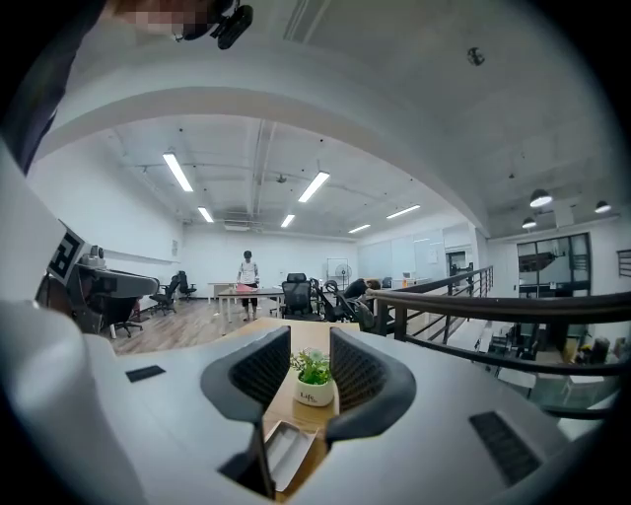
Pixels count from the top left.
From the viewpoint of this photo, the surface at <252, 147> is 2.2 meters away.
From the camera, the surface at <327, 244> is more distant than the surface at <336, 165> by 3.1 meters.
Seen from the camera, the surface at <214, 212> lies at a depth of 4.8 meters.
Of the two, the surface at <299, 248> and the surface at <433, 345>, the farther is the surface at <299, 248>.
The surface at <304, 291> has a depth from the camera of 2.4 meters.
